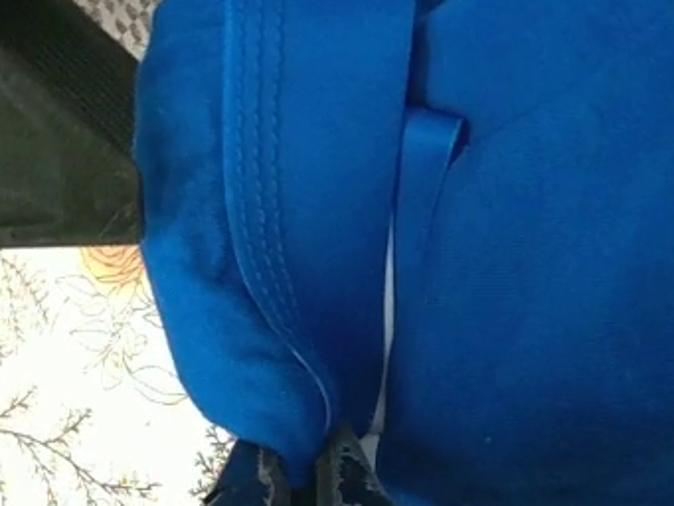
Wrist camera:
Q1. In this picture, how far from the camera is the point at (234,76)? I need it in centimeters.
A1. About 13.3 centimeters.

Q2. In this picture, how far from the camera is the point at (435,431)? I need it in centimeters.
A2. About 13.2 centimeters.

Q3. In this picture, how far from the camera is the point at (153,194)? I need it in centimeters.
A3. About 13.2 centimeters.

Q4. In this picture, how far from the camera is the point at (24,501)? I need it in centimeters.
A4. About 22.6 centimeters.

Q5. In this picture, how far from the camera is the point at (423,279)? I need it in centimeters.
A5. About 13.5 centimeters.

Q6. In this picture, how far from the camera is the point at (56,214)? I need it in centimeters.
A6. About 12.4 centimeters.

